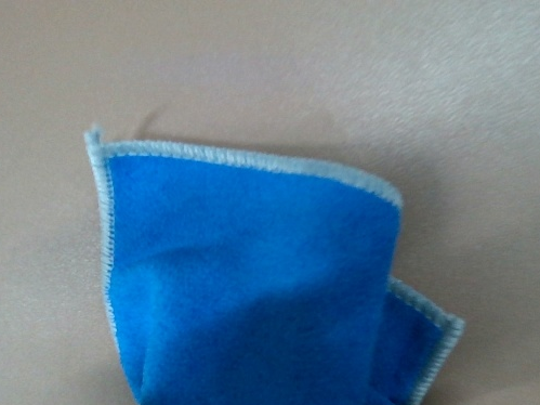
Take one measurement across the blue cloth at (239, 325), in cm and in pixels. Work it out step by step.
True size ≈ 13.9 cm
Opposite edges: (110, 325), (461, 325)
Size in the image = 461 − 110 = 351 px
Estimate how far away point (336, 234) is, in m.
0.13
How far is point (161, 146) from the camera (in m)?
0.15
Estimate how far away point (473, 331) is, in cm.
15.4
